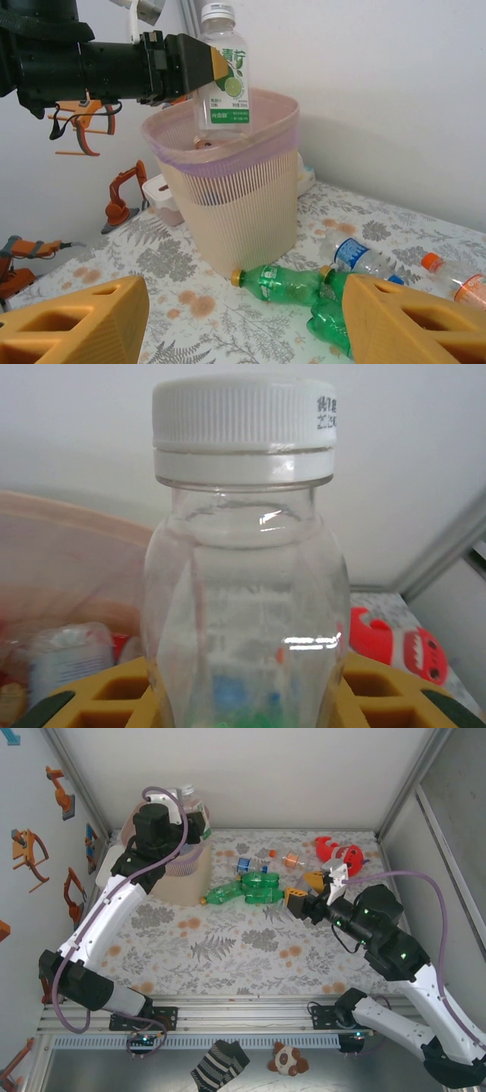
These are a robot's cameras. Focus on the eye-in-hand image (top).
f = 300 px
Teleop check — nudging the hand 100 millimetres forward, would it still be short of the green bottles seen at (287, 284)? Write 1 for yes and 0 for no.
Answer:
1
What lateral offset do the fingertips have to make up to be aligned with the green bottles seen at (287, 284)?
Answer:
Right: 74 millimetres
